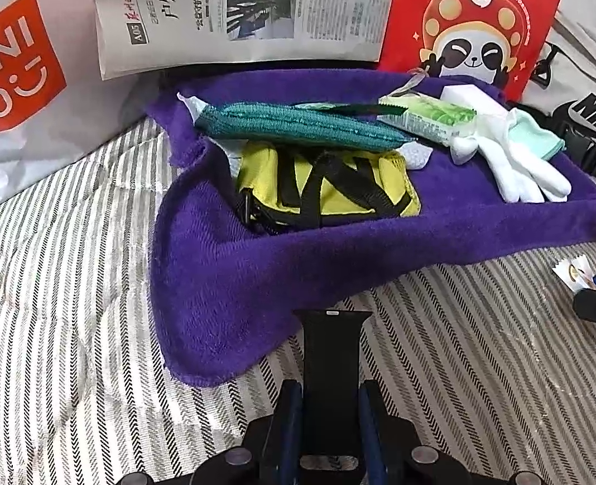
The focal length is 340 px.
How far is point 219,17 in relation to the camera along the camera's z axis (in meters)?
0.239

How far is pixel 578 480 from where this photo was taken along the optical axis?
0.097 meters

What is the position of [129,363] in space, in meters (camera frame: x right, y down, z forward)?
(-0.079, 0.052, 0.138)

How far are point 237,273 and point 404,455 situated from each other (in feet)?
0.297

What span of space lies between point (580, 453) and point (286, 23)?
377mm

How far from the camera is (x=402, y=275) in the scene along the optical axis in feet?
0.586

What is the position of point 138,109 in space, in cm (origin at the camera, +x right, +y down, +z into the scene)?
(-14.5, -12.6, 27.3)

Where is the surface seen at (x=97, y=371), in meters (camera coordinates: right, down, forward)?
(-0.097, 0.056, 0.134)

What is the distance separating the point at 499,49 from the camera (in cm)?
31.3

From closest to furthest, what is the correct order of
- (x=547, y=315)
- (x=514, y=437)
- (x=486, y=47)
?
(x=514, y=437), (x=547, y=315), (x=486, y=47)

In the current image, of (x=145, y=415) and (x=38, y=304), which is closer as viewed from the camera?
(x=145, y=415)

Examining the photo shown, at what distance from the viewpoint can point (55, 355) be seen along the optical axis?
0.136m

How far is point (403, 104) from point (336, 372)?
234 mm

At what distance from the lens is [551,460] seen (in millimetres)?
107

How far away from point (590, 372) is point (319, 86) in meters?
0.306

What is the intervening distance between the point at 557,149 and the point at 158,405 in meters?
0.345

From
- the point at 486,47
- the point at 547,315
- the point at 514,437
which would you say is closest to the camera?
the point at 514,437

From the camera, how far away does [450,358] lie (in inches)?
5.83

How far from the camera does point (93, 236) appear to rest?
0.190 m

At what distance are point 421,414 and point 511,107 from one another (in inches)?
16.36

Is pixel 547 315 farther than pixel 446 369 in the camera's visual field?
Yes

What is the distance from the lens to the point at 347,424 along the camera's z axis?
0.107 m

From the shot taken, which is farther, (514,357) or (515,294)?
(515,294)
